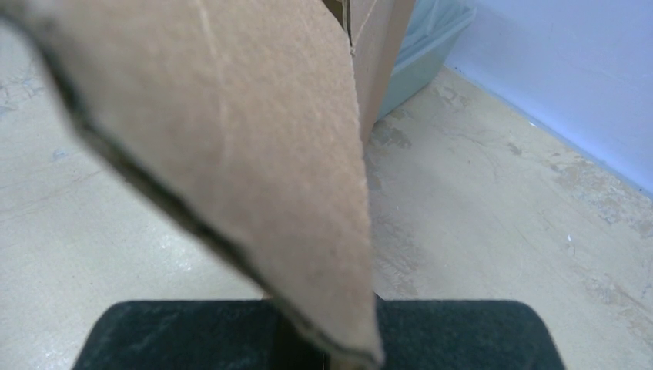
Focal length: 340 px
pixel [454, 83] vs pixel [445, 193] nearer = pixel [445, 193]
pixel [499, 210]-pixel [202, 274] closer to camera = pixel [202, 274]
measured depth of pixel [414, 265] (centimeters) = 35.6
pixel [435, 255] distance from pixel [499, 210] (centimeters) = 11.0
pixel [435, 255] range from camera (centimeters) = 36.5
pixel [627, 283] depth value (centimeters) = 36.9
